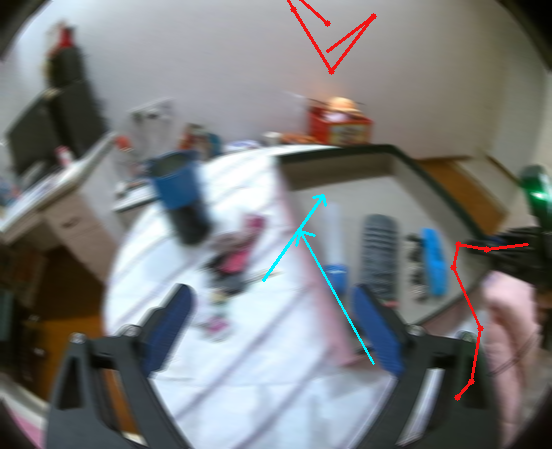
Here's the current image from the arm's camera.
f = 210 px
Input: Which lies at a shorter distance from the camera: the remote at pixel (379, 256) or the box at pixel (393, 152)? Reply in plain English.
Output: The remote, I think.
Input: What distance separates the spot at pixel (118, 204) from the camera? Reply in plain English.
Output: 86.9 cm, roughly.
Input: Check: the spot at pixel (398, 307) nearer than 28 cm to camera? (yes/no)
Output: yes
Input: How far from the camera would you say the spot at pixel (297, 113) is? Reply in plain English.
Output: I'd say 113.0 cm.
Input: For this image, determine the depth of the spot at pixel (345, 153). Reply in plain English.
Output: 33.3 cm, roughly.
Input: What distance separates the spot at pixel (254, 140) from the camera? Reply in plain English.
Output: The spot at pixel (254, 140) sits about 121.6 cm away.
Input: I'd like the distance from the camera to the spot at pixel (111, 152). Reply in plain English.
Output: About 84.4 cm from the camera.
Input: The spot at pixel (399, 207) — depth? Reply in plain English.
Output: Depth: 29.5 cm.
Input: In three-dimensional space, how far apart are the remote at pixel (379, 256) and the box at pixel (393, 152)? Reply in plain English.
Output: The distance is about 23.8 cm.
